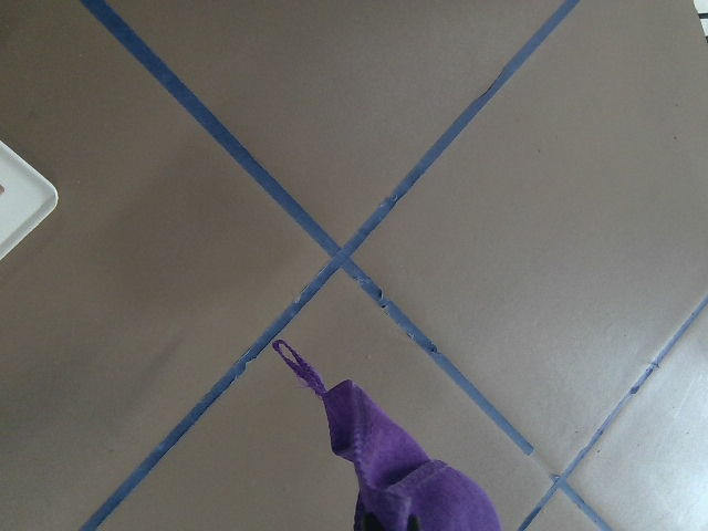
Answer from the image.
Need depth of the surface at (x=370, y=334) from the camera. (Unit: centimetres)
41.6 cm
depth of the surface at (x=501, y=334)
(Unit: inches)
18.9 in
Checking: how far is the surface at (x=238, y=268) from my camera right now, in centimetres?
35.4 cm
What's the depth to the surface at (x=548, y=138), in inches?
17.4 in
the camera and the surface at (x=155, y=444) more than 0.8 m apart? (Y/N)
N
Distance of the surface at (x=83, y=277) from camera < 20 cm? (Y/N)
N
